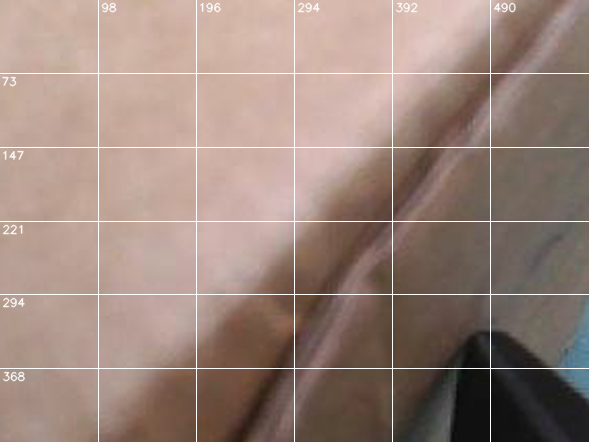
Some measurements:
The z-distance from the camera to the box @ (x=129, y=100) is 0.078 m.
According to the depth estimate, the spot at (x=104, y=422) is 0.069 m from the camera.
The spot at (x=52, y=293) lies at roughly 0.071 m from the camera.
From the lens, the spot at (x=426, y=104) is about 0.080 m away.
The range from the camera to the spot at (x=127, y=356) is 0.070 m.
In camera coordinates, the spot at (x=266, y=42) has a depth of 0.080 m.
